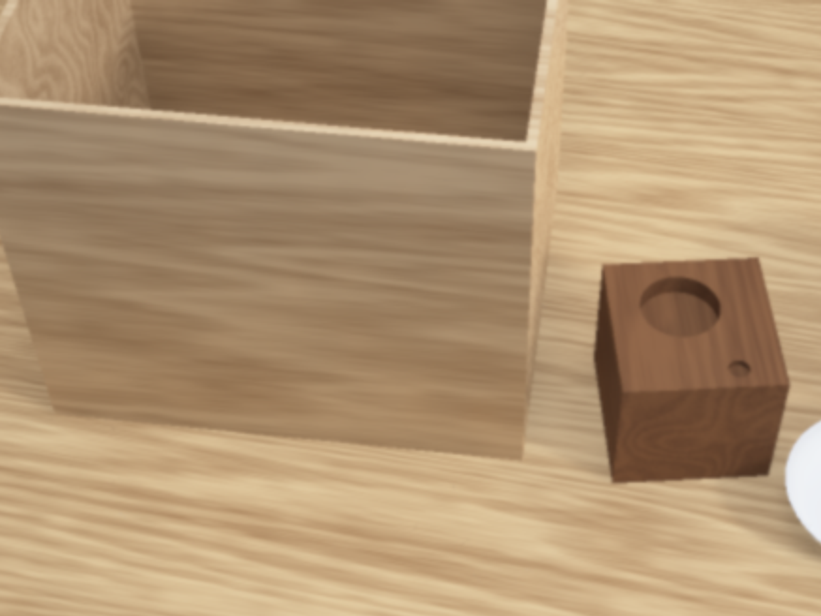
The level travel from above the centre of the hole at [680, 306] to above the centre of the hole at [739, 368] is 4.7 cm.
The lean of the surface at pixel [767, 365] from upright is 90 deg.
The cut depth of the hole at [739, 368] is 0.4 cm.
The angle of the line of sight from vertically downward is 42 deg.
